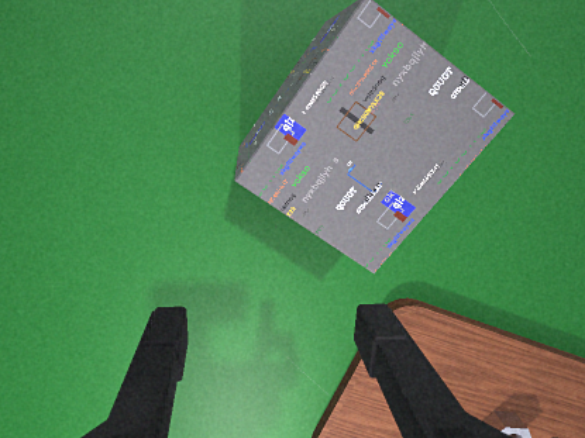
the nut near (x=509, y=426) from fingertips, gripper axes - Right: 0.211 m / down: 0.213 m / forward: 0.148 m.
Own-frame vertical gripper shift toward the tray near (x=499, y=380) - Down.
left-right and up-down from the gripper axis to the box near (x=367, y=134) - Right: 0.050 m / up: 0.036 m.
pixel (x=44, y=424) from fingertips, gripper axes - Left: 0.179 m / down: 0.239 m / forward: 0.181 m.
